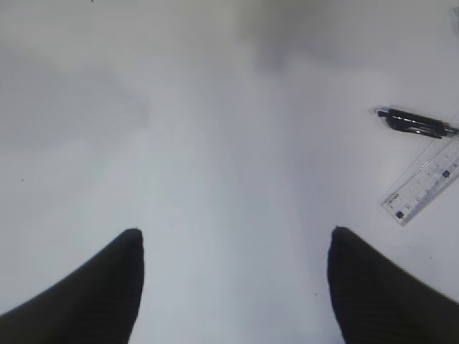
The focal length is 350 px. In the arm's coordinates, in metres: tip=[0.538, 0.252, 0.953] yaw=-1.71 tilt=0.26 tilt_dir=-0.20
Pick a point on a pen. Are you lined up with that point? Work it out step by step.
Pen: at (412, 122)
Spot straight below the gripper: (229, 175)
Gap right in the picture ~ 0.148 m
Gap up in the picture ~ 0.045 m
Picture right, in the arm's axes = (cos(yaw), sin(yaw)) = (cos(-1.71), sin(-1.71)) = (-0.139, -0.990)
Picture up, in the arm's axes = (-sin(yaw), cos(yaw)) = (0.990, -0.139)
Move = gap right * picture right + gap up * picture up = 0.148 * (-0.139, -0.990) + 0.045 * (0.990, -0.139) = (0.024, -0.153) m
Target = tip + move = (0.538, 0.252) + (0.024, -0.153) = (0.562, 0.099) m
Distance to move = sqrt(0.024**2 + (-0.153)**2) = 0.155 m
Lined up (within 0.02 m)? 0.155 >= 0.02, so no
